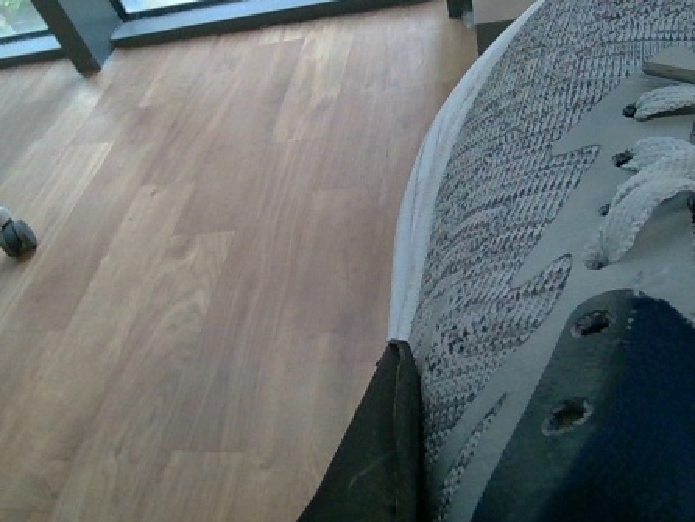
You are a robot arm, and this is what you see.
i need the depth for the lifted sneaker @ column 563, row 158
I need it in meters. 0.101 meters
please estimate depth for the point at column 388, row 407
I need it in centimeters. 8.2 centimeters
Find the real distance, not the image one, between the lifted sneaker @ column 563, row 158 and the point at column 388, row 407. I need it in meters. 0.050 meters
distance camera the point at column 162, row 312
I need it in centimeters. 85.2 centimeters
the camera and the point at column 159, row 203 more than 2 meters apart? No
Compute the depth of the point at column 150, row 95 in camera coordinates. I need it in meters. 1.296 meters
